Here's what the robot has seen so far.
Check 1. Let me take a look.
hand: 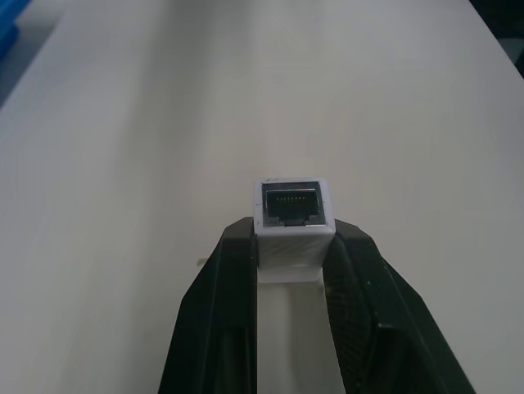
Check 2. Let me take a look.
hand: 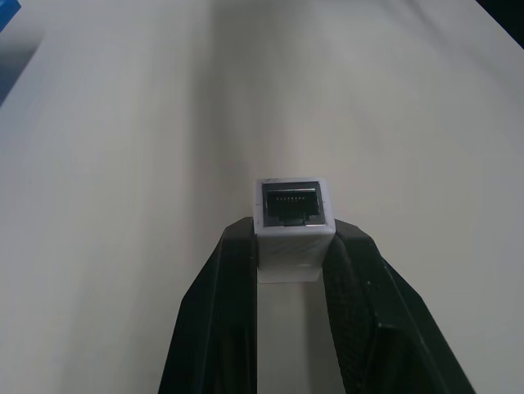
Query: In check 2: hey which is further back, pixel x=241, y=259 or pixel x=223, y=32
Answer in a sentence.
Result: As for pixel x=241, y=259 and pixel x=223, y=32, the farther away is pixel x=223, y=32.
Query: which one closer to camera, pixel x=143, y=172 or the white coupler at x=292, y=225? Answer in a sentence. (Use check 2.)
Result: From the camera's viewpoint, the closer of pixel x=143, y=172 and the white coupler at x=292, y=225 is the white coupler at x=292, y=225.
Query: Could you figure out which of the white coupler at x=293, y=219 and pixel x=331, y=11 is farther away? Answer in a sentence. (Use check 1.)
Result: Between the white coupler at x=293, y=219 and pixel x=331, y=11, the one lying at greater depth is pixel x=331, y=11.
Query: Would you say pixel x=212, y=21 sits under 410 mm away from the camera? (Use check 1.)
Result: Yep
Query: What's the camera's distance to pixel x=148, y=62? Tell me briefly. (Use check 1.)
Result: From the lens, pixel x=148, y=62 is about 192 mm away.
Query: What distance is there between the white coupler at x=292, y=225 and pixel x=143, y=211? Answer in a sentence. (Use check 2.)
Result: The actual distance between the white coupler at x=292, y=225 and pixel x=143, y=211 is close to 74 mm.
